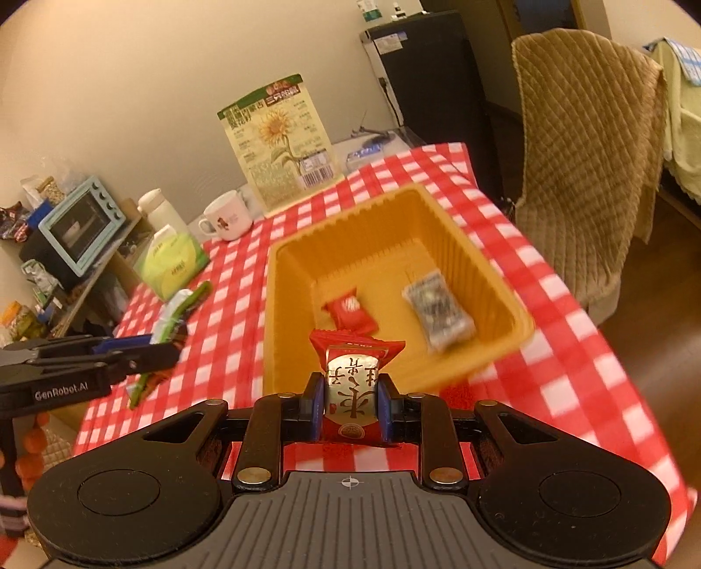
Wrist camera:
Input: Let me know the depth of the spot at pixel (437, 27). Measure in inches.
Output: The depth is 27.4 in.
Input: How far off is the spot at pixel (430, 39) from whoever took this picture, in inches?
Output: It's roughly 28.5 in from the lens.
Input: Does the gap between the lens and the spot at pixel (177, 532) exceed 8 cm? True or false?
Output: False
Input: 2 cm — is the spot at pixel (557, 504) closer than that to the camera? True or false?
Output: False
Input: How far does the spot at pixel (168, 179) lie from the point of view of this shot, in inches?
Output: Depth: 49.0 in.
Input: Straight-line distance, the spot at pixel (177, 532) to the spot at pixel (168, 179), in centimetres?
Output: I get 155.9 cm.
